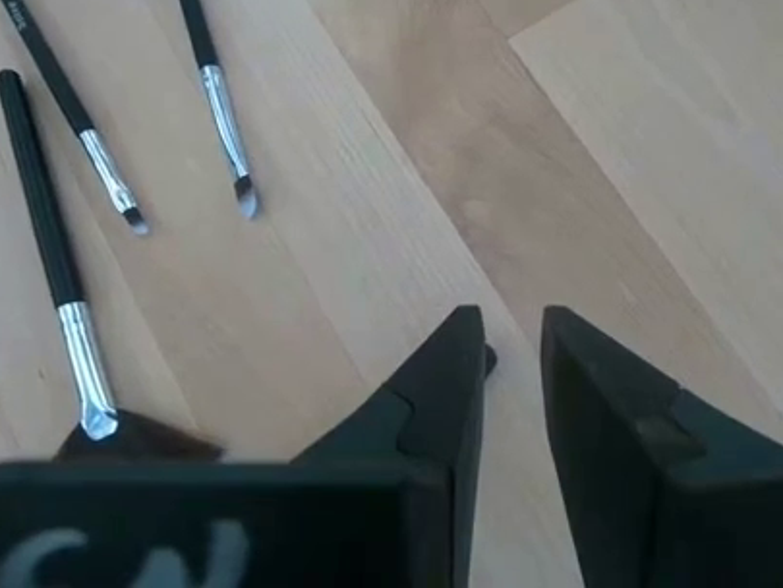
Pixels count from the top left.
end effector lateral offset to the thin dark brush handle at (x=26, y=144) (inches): 5.8 to the left
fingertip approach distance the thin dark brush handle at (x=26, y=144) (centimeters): 9.9
